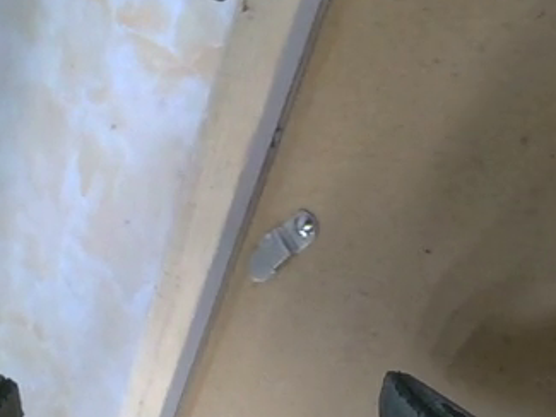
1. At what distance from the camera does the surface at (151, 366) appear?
199 millimetres
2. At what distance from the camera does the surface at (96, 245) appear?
235 millimetres
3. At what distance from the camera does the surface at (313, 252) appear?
168 millimetres
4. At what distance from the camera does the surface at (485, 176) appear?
142 millimetres
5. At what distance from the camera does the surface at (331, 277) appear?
166 millimetres
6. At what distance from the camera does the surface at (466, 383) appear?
150 millimetres
